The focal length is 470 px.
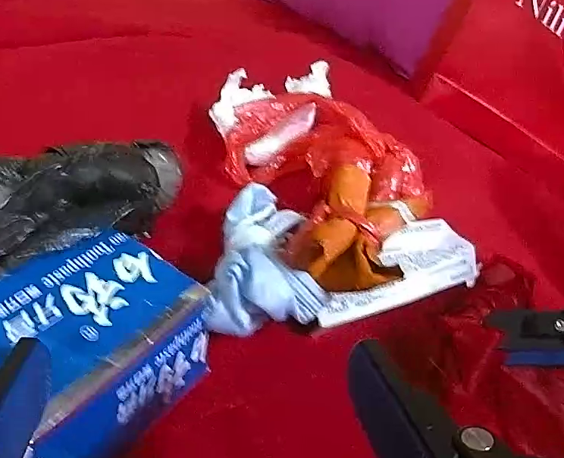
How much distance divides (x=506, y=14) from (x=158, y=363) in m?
0.471

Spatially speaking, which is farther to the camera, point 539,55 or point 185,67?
point 539,55

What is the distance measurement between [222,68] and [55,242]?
0.862 feet

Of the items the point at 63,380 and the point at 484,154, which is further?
the point at 484,154

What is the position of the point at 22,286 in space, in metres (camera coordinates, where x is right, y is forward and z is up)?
(-0.077, 0.123, -0.018)

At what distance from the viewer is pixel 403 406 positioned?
0.286ft

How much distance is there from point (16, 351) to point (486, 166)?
0.443m

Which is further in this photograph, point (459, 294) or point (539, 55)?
point (539, 55)

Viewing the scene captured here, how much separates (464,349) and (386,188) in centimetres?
8.9

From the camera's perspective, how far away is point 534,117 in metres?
0.463

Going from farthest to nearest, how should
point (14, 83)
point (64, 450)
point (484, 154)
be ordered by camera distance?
point (484, 154)
point (14, 83)
point (64, 450)

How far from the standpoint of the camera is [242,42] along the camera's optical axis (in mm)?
430

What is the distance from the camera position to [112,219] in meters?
0.165

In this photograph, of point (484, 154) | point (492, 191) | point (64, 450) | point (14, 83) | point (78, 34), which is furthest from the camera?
point (484, 154)

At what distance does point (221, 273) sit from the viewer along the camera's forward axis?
0.602 ft

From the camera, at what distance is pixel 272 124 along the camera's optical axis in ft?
0.868

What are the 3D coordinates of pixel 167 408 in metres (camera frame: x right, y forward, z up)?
(-0.038, 0.150, -0.063)

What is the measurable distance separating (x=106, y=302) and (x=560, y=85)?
0.513 meters

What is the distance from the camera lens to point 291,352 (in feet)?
0.615

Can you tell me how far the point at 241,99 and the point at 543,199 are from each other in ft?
1.191

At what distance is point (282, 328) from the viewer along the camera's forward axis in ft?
0.641

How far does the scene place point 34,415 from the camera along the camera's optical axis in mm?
86

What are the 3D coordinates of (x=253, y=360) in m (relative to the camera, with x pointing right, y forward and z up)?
(-0.010, 0.179, -0.052)
